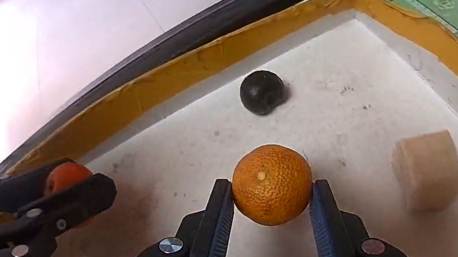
Which vertical edge of the frame is the closest one to the beige block @ (426, 166), right or left?
[1] right
[2] left
Answer:
[1] right
Would the orange @ (271, 184) lead if the dark round fruit @ (263, 92) and the orange @ (271, 184) got reeled in toward the camera together?
[1] yes
[2] no
Answer:
[1] yes
Suppose you list the objects from nearest to farthest relative to the camera. Is the orange @ (271, 184) listed later than the dark round fruit @ (263, 92)?
[1] no
[2] yes
Answer:
[1] no
To move the beige block @ (426, 166) toward the frame edge it is already nearest, should the wrist yaw left or right?
[1] right
[2] left
Answer:
[2] left
